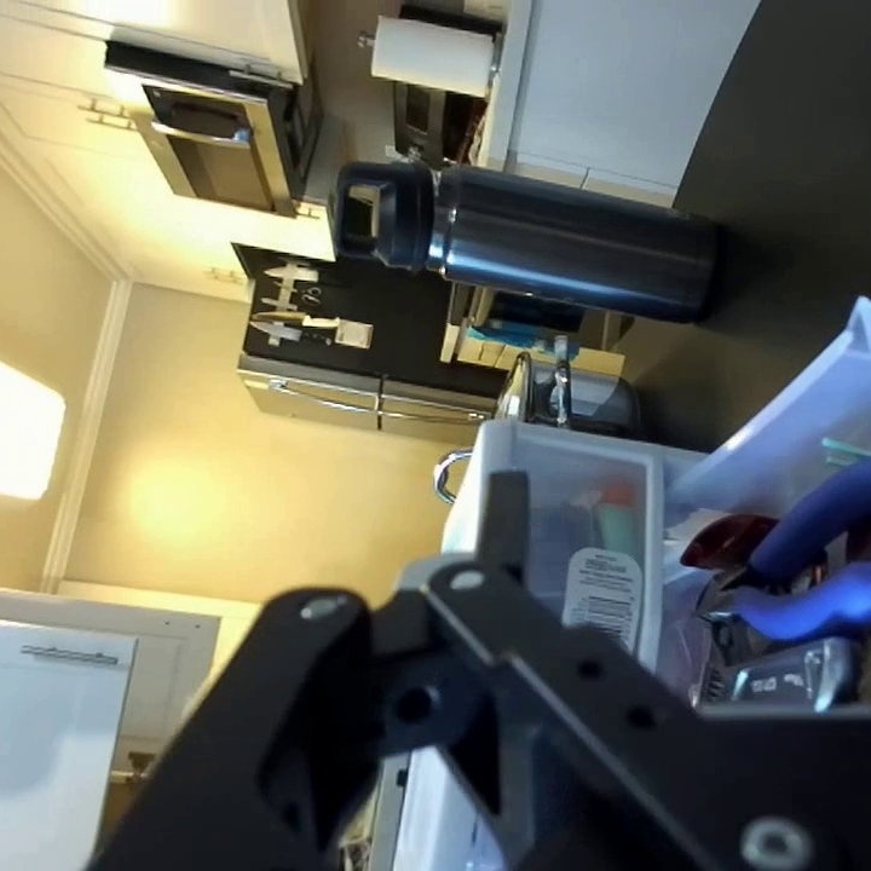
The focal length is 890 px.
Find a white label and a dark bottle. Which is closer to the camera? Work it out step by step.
White label: pixel (605, 572), depth ≈ 32.7 cm
Dark bottle: pixel (519, 234), depth ≈ 63.6 cm
Depths: 32.7 < 63.6
Closer: white label
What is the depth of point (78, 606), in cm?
227.2
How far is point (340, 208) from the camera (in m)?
0.639
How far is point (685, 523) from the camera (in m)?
0.344
